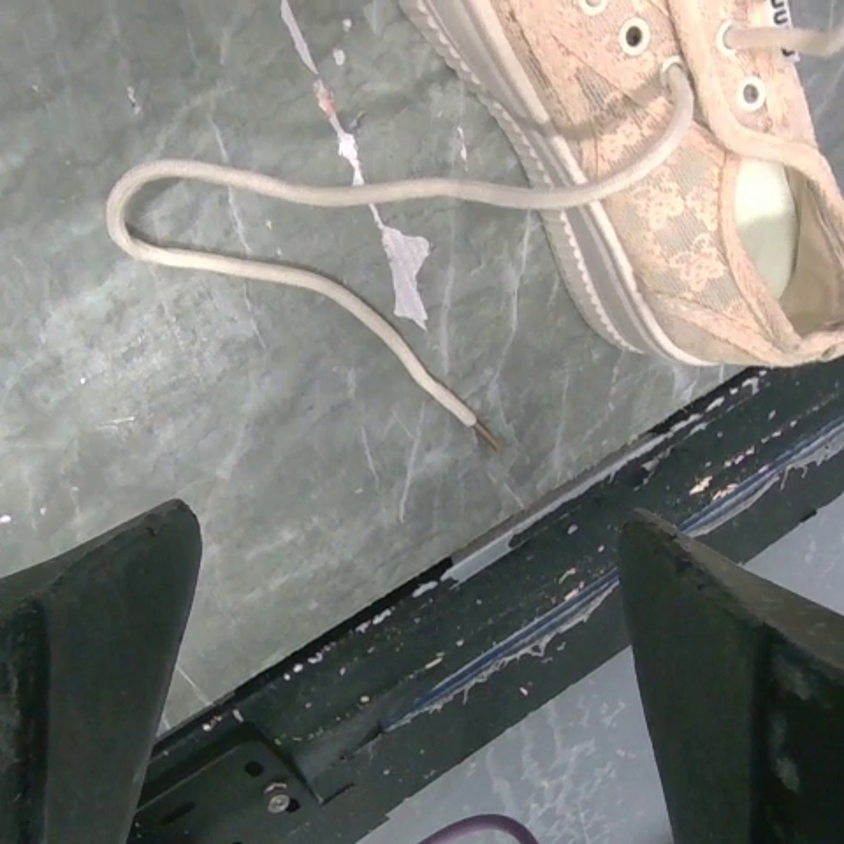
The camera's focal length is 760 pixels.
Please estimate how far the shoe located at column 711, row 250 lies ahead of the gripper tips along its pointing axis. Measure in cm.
10.4
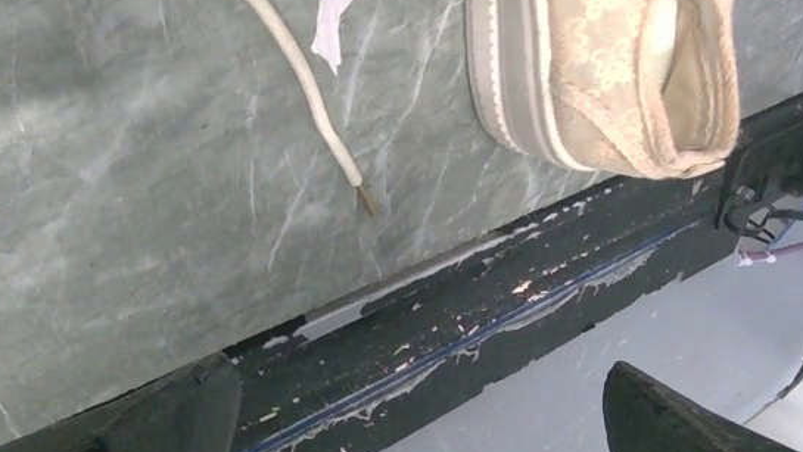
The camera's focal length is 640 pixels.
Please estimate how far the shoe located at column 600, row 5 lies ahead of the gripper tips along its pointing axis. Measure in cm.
11.0
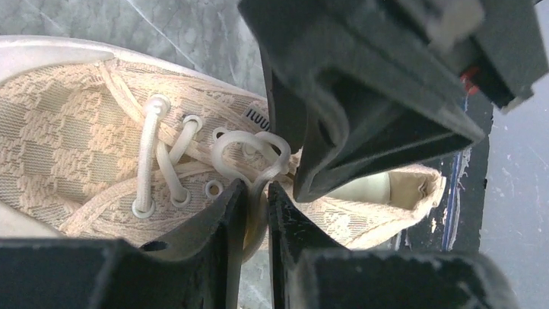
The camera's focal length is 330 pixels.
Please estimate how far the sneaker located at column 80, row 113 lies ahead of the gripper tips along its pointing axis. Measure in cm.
1.7
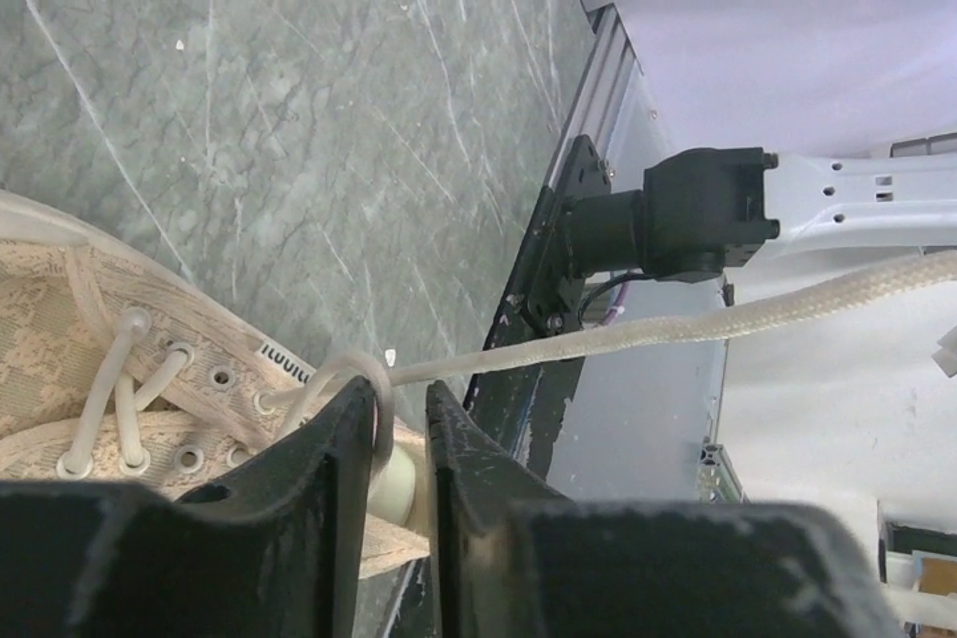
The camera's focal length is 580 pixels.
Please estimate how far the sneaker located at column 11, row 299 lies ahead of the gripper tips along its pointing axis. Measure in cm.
2.5
